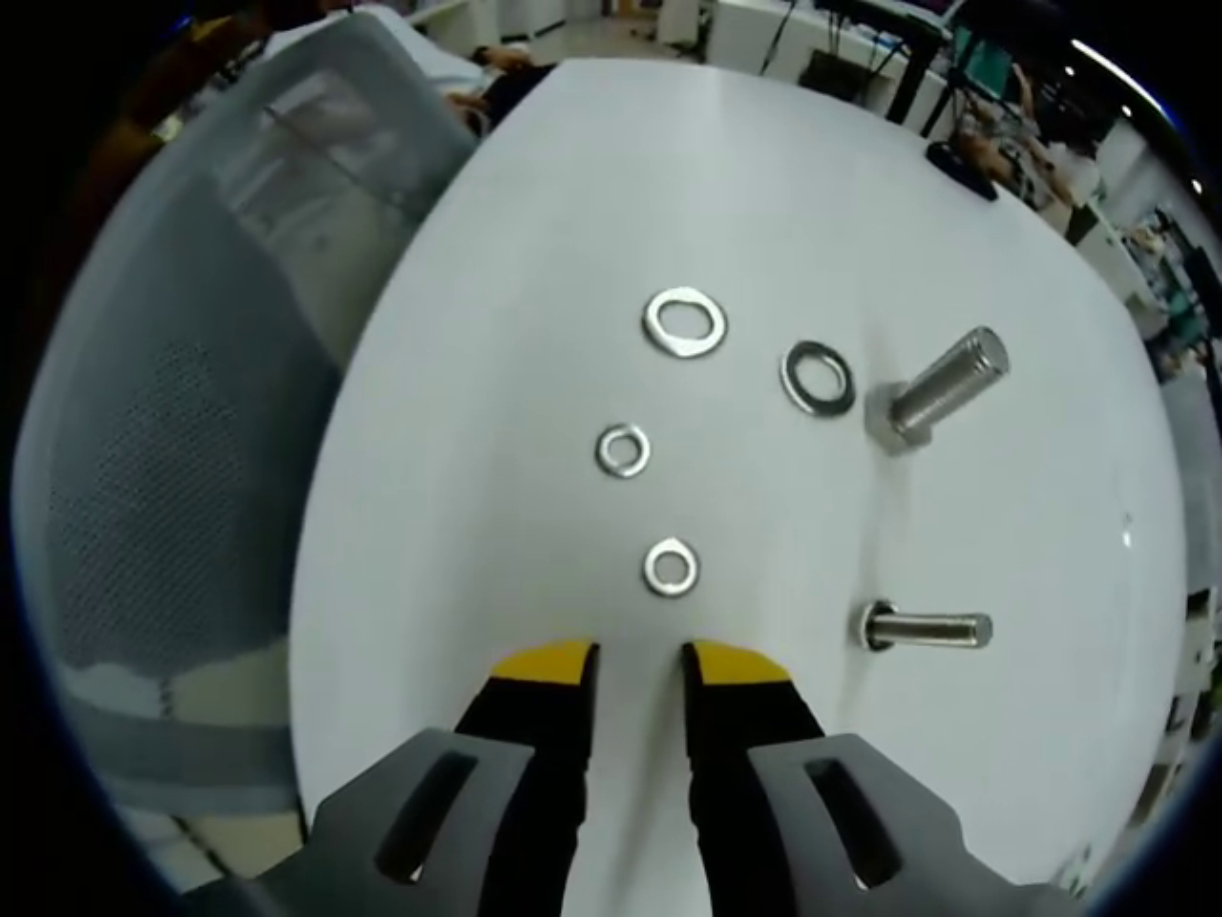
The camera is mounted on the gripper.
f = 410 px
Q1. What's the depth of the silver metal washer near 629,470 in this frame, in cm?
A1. 14.1 centimeters.

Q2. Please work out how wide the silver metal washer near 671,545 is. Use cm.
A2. 1.8 centimeters wide.

